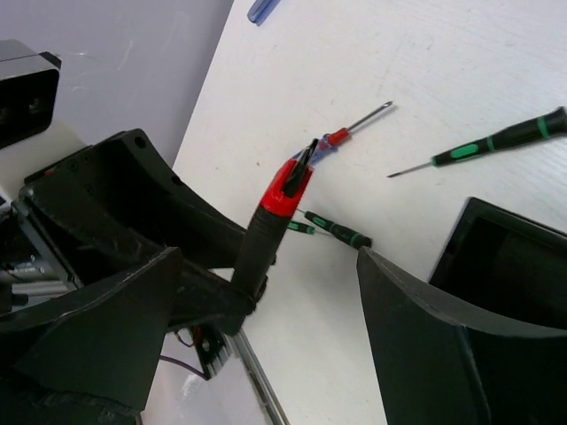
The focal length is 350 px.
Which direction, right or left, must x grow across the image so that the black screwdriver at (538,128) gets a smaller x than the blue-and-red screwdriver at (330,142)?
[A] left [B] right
[A] left
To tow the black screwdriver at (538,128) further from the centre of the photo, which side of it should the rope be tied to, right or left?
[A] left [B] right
[B] right
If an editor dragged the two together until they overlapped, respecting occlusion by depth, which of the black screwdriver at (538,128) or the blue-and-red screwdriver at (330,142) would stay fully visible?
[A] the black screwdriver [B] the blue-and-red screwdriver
[A] the black screwdriver
